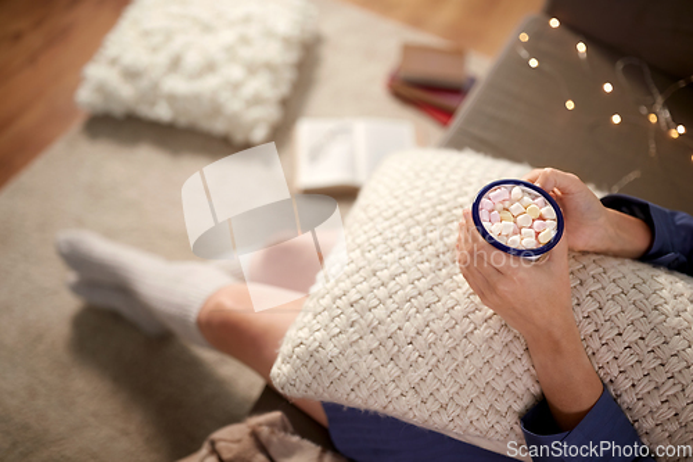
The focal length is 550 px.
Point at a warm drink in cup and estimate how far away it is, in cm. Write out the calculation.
Location: (517, 218)
Opposite edges: (476, 199), (560, 237)
Apparent size = sqrt((560 - 476)^2 + (237 - 199)^2) = 92 px
True size ≈ 9.5 cm
Distance from the camera = focal length * true size / apparent size = 550 * 9.5 / 92 = 56.8 cm
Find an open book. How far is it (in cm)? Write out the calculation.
Location: (345, 150)
Opposite edges: (297, 165), (413, 129)
Apparent size = sqrt((413 - 297)^2 + (165 - 129)^2) = 121 px
True size ≈ 27.3 cm
Distance from the camera = focal length * true size / apparent size = 550 * 27.3 / 121 = 124.1 cm
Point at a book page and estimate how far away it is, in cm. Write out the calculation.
Location: (326, 153)
Opposite edges: (325, 120), (326, 186)
Apparent size = sqrt((326 - 325)^2 + (186 - 120)^2) = 66 px
True size ≈ 14.8 cm
Distance from the camera = focal length * true size / apparent size = 550 * 14.8 / 66 = 123.3 cm
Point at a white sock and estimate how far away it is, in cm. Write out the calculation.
Location: (142, 282)
Opposite edges: (57, 249), (201, 307)
Apparent size = sqrt((201 - 57)^2 + (307 - 249)^2) = 155 px
True size ≈ 27.6 cm
Distance from the camera = focal length * true size / apparent size = 550 * 27.6 / 155 = 97.9 cm
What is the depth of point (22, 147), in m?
1.22
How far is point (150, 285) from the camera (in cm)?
95.3
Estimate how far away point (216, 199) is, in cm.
60.3
